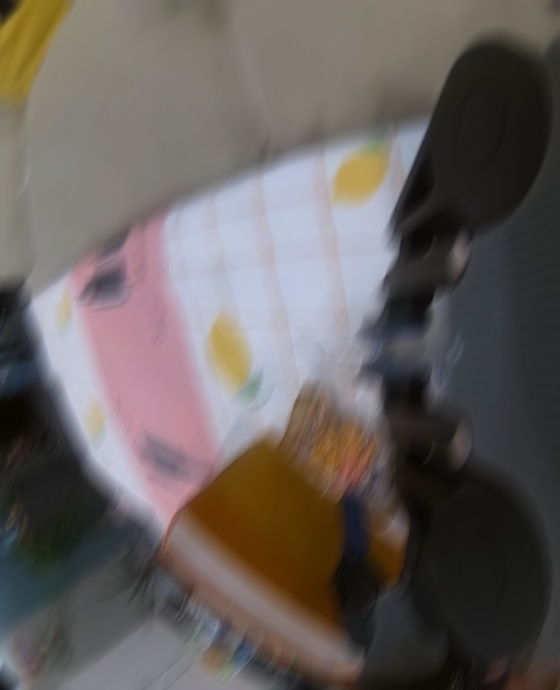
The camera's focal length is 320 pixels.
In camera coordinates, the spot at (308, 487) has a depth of 266 millimetres.
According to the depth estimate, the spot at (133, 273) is 315 millimetres from the camera.
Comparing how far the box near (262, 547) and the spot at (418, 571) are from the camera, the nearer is the spot at (418, 571).
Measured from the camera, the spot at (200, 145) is 234 millimetres away.
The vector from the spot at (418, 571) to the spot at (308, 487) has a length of 154 millimetres.
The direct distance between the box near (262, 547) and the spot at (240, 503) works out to 39 millimetres.
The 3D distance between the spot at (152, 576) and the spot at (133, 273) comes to 1779 millimetres.
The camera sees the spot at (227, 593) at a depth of 326 millimetres.
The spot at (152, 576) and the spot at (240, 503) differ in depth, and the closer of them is the spot at (240, 503).
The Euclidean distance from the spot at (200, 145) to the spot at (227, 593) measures 501 millimetres.
